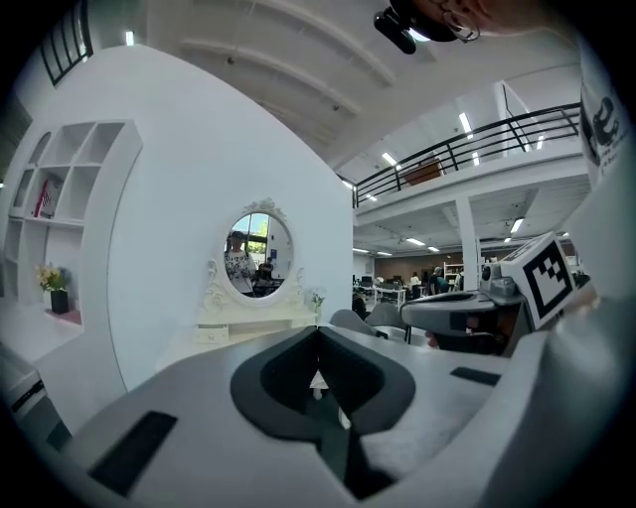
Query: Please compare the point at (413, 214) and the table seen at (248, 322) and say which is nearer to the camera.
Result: the table seen at (248, 322)
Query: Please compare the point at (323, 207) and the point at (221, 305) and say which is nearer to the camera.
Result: the point at (221, 305)
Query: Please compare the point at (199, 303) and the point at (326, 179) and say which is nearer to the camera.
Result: the point at (199, 303)
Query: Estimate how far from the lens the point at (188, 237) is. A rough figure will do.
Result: around 72 cm
